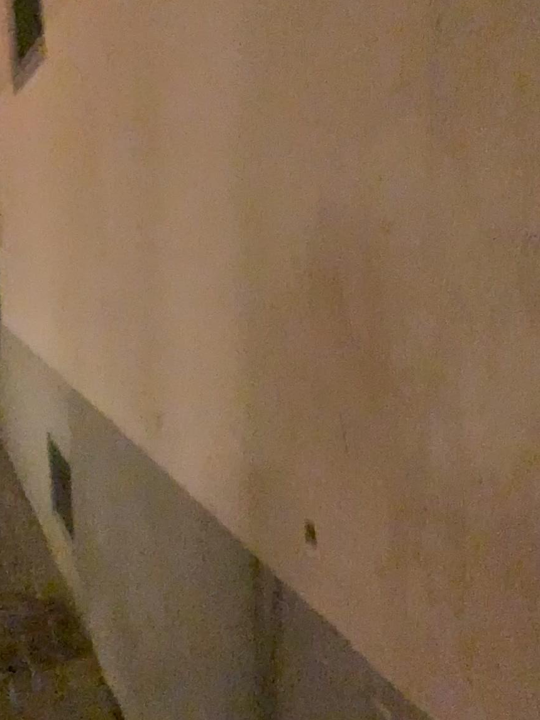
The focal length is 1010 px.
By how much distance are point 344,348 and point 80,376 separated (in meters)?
2.37

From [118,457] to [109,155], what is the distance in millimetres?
838

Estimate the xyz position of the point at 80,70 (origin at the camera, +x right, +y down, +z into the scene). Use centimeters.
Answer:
(-59, -91, 313)

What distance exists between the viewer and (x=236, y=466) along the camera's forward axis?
1836mm

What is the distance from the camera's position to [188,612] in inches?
88.8

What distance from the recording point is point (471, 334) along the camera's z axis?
101cm

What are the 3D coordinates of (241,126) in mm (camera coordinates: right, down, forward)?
(-48, -386, 1662)

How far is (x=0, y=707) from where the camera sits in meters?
3.15

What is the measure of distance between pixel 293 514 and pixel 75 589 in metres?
2.66

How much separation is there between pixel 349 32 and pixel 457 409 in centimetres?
49

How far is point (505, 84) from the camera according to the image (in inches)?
36.2

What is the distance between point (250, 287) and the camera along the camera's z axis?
168 cm

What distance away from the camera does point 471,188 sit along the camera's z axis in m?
0.99

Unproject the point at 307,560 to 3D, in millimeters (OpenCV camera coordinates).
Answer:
(56, 301, 1525)

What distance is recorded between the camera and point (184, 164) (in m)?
2.02

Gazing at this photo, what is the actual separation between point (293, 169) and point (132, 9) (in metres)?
1.14

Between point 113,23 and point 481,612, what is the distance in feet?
6.61

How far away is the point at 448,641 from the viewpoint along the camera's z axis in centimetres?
110
